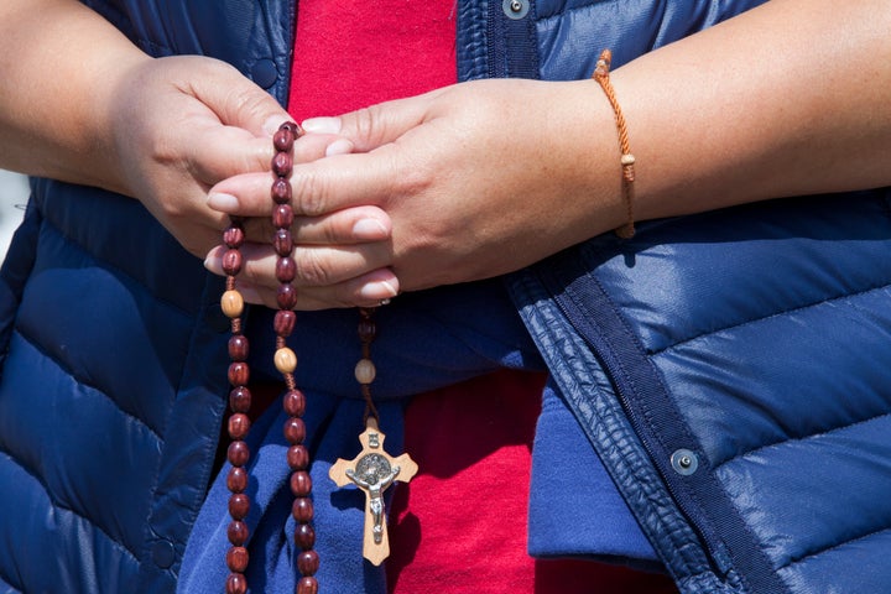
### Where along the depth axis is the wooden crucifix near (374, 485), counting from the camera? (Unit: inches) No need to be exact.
23 in

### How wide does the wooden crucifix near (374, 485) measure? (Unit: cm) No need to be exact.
3 cm

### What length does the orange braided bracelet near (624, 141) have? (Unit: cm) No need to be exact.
6 cm

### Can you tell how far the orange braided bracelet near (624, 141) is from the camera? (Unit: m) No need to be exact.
0.58 m

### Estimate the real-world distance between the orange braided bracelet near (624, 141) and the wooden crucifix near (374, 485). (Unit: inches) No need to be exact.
6 in

